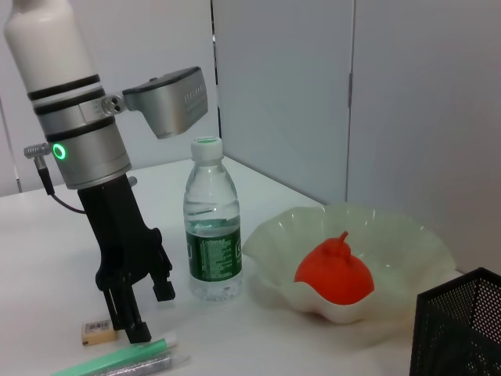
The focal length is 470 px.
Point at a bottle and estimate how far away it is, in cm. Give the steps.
Pixel: (212, 224)
Edges: (208, 138), (215, 300)
Size in pixels = √((215 − 208)² + (300 − 138)²) = 162 px
True size ≈ 17.7 cm
Distance from the camera = focal length × true size ÷ size in pixels = 470 × 17.7 ÷ 162 = 51.4 cm
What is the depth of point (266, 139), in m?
0.881
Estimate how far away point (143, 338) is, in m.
0.432
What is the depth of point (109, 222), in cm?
40.3
